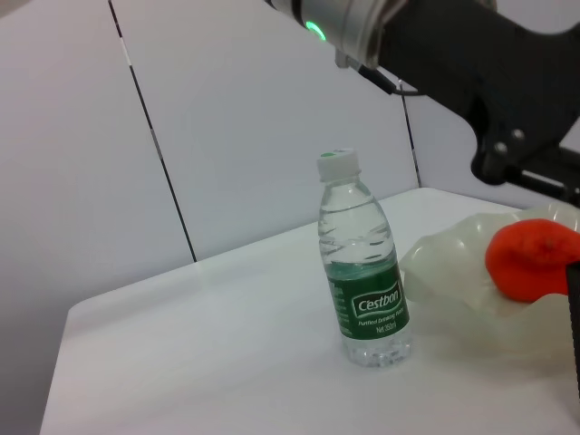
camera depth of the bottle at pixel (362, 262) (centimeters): 43
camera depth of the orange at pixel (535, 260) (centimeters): 46
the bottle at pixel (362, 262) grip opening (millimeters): 59
